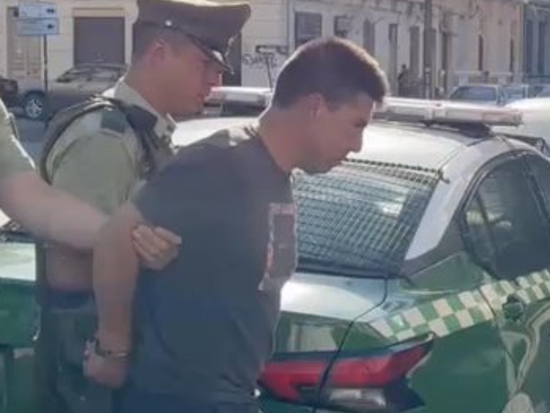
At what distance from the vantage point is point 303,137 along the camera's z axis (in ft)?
12.4

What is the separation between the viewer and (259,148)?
3799 millimetres

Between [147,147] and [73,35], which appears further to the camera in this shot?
[73,35]

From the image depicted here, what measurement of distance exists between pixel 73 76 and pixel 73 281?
3817 cm

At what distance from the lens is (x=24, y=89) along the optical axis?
139 feet

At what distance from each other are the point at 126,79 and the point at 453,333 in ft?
4.18

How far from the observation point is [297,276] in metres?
4.85

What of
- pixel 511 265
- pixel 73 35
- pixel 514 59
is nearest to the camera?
pixel 511 265

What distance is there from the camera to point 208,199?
3695mm

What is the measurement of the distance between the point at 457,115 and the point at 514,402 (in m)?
1.18

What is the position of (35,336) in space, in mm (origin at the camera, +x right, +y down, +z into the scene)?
(-620, 337, 4414)

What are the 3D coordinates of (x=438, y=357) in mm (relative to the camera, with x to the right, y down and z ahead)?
(446, 410, 4690)

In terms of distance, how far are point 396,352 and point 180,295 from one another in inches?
37.2

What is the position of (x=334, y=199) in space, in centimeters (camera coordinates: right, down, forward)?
(19, -2, 532)

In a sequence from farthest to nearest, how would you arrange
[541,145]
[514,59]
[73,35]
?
[514,59]
[73,35]
[541,145]

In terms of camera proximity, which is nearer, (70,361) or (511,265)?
(70,361)

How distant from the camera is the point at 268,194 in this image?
12.3 ft

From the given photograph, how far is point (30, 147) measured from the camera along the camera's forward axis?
33019 mm

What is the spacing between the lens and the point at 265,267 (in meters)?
3.73

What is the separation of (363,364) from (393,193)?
1.00 metres

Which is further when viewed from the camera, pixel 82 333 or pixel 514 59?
pixel 514 59

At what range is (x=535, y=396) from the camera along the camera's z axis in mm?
5496

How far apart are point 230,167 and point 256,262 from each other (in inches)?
8.4
